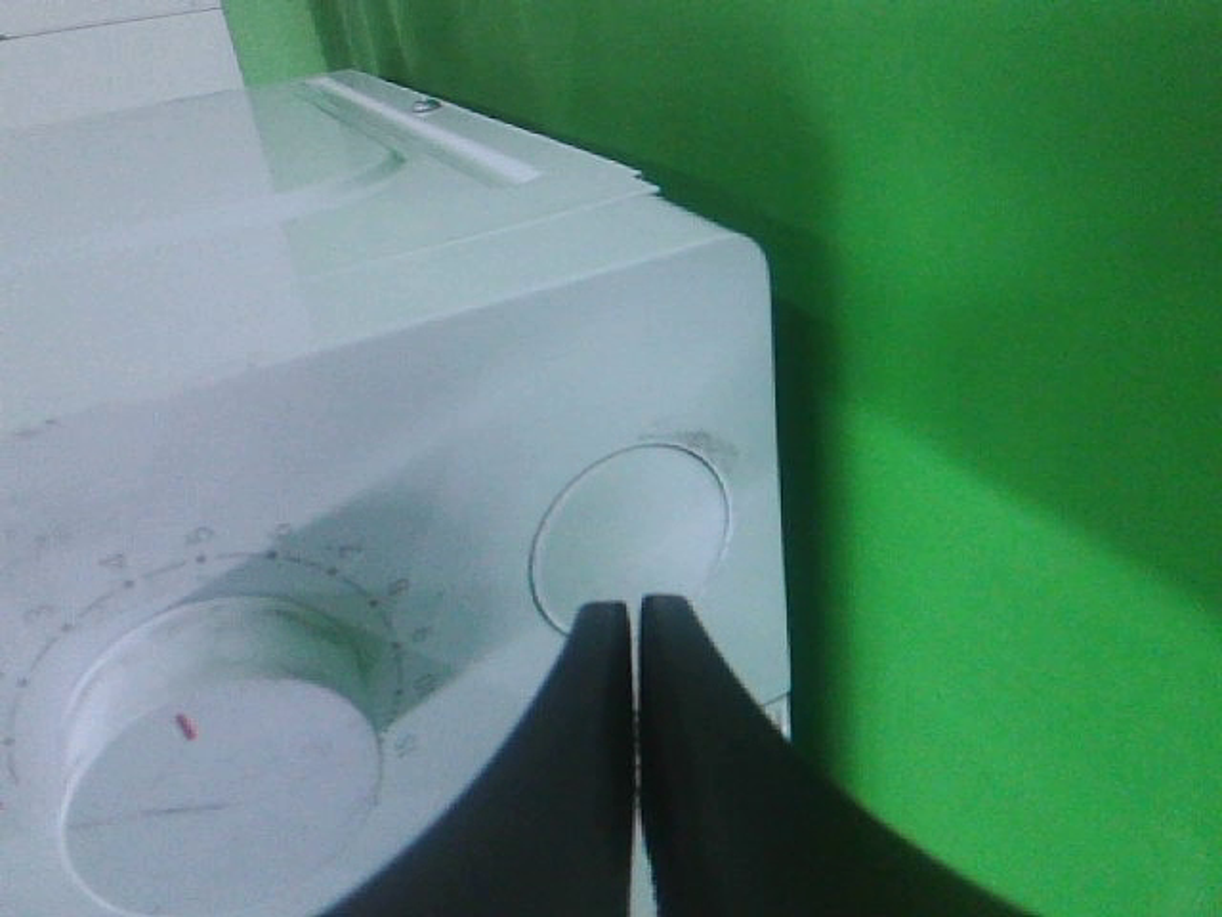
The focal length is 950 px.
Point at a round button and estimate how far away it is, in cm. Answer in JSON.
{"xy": [632, 516], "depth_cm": 14.8}
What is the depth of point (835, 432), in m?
0.167
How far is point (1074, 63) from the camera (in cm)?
10.7
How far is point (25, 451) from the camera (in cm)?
10.8
